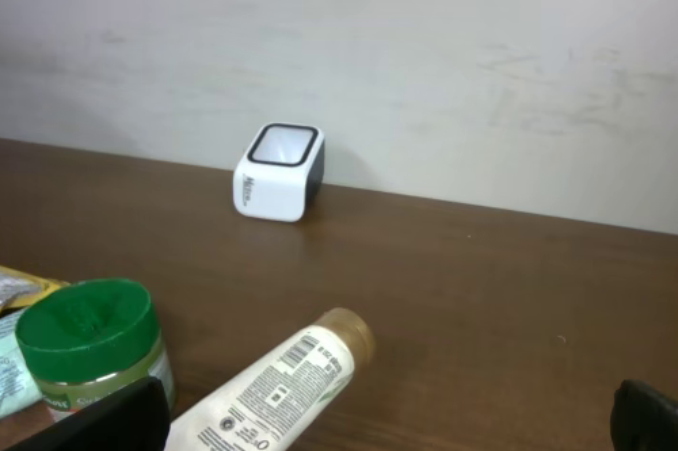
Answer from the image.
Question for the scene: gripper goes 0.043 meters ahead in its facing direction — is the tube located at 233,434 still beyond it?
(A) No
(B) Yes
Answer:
B
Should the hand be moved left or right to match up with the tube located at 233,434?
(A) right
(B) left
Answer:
B
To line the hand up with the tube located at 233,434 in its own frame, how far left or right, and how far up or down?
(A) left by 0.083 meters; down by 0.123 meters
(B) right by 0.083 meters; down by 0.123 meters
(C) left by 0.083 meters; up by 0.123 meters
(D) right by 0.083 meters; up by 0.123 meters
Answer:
A
